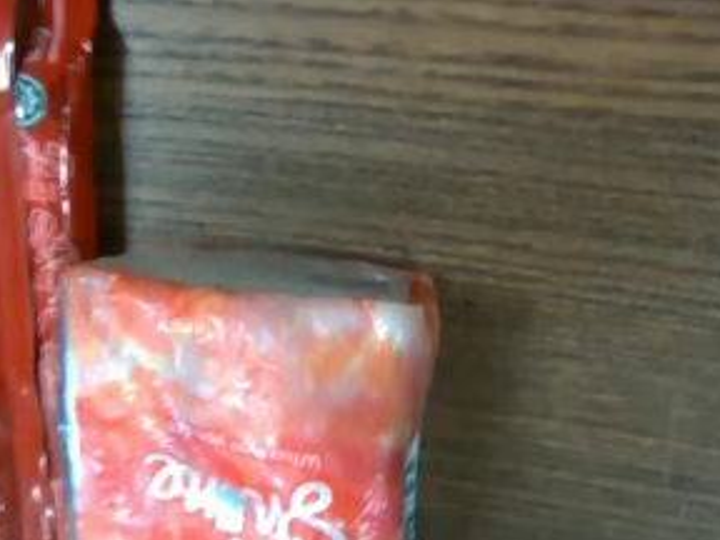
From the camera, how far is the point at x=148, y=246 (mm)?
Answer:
139 millimetres
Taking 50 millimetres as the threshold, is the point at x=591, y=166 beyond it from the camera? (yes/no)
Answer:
yes
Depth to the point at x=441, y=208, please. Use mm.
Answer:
129 millimetres
